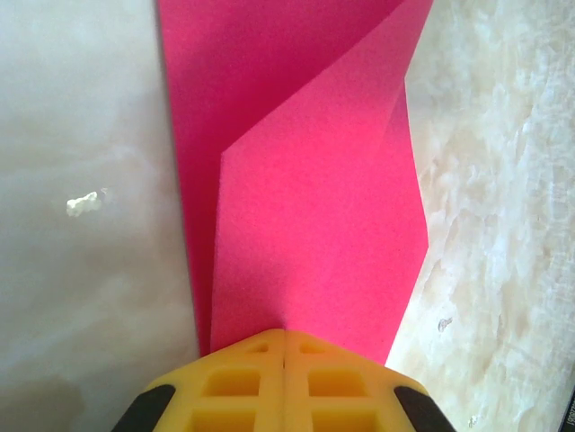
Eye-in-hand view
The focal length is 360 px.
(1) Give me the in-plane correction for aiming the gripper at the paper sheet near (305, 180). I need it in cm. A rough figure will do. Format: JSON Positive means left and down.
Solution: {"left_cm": -1, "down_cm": -4}
